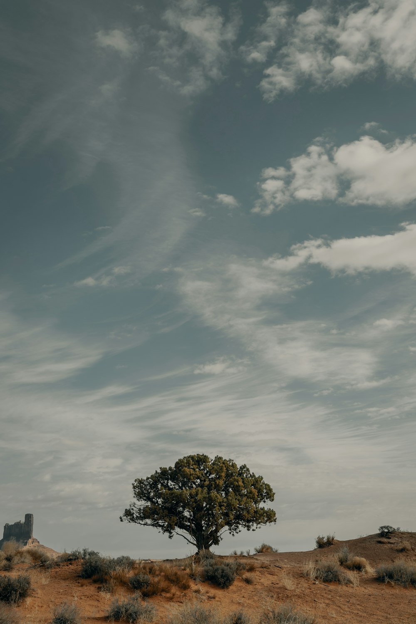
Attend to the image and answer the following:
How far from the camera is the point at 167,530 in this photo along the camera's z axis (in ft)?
113

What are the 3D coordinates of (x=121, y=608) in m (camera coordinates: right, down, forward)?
(-3.01, 10.30, 15.27)

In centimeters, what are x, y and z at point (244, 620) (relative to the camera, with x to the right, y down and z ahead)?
(118, 995, 1420)

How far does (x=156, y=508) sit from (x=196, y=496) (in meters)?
3.68

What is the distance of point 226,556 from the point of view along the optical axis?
32188mm

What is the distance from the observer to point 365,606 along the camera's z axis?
19.5 meters

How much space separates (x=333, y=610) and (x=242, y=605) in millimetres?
3969

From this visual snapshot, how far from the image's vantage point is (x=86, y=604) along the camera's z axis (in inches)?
653

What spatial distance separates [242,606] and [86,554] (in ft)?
29.7

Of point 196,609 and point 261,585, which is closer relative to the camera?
point 196,609

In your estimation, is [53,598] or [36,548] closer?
[53,598]

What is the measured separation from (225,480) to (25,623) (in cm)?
2356

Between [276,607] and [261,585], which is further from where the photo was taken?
[261,585]

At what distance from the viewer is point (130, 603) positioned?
51.4 feet

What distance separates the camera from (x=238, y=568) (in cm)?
2316

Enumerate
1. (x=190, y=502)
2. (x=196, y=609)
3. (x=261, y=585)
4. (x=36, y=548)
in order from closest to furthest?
(x=196, y=609) → (x=261, y=585) → (x=36, y=548) → (x=190, y=502)

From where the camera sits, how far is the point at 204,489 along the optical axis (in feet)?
111

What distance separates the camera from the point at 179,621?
13492 mm

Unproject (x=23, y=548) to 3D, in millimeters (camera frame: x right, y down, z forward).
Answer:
(-11013, 14118, 26234)

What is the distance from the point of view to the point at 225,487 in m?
35.5

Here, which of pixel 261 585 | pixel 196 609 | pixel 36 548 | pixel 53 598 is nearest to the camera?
pixel 196 609

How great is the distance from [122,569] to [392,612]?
1169 centimetres

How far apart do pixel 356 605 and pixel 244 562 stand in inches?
296
